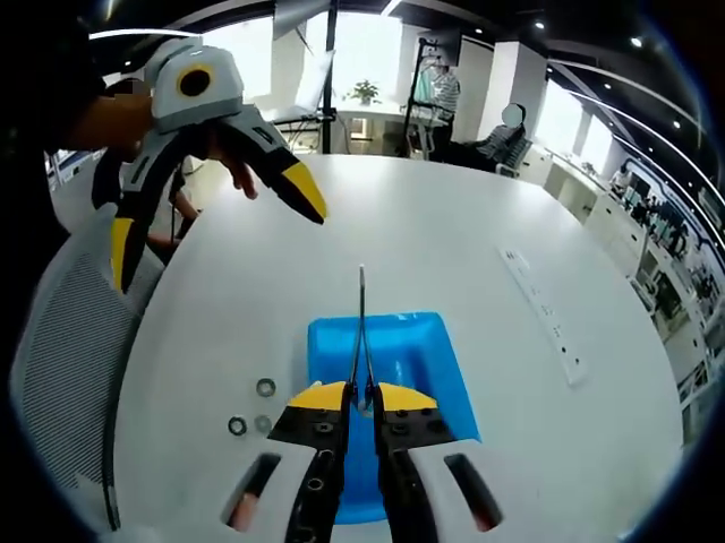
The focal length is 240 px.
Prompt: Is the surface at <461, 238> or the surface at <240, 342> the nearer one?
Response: the surface at <240, 342>

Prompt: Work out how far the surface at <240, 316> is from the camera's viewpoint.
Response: 252 mm

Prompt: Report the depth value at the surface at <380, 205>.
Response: 456 mm

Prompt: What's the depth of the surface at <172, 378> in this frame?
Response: 181 mm

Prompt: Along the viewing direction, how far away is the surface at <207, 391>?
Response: 182 mm

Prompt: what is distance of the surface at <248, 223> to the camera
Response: 382 mm

